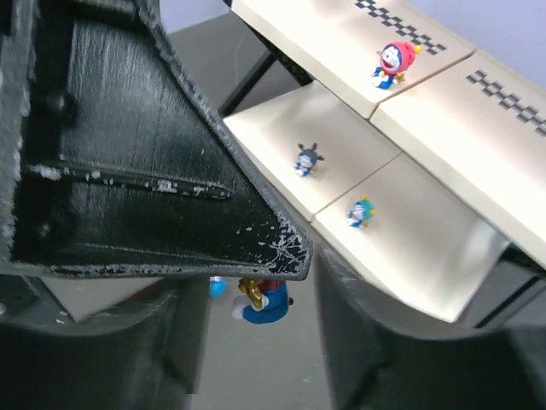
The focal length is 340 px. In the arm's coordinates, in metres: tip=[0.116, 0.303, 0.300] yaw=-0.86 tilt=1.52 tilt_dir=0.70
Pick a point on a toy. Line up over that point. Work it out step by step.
Toy: at (397, 55)
Where the gripper would land: (222, 377)
Offset right in the image ≈ 0.127 m
Offset up in the image ≈ 0.230 m
Image right, in the arm's axes = (cos(yaw), sin(yaw)) = (cos(-0.86), sin(-0.86)) = (0.652, -0.758)
Image up, in the arm's axes = (-sin(yaw), cos(yaw)) = (0.758, 0.652)
Move = offset right * image right + offset up * image up = 0.127 * (0.652, -0.758) + 0.230 * (0.758, 0.652) = (0.257, 0.054) m
Target = tip + move = (0.116, 0.303) + (0.257, 0.054) = (0.373, 0.357) m
Length of the move = sqrt(0.257^2 + 0.054^2) = 0.263 m
Lined up before the move (within 0.02 m)? 0.263 >= 0.02, so no
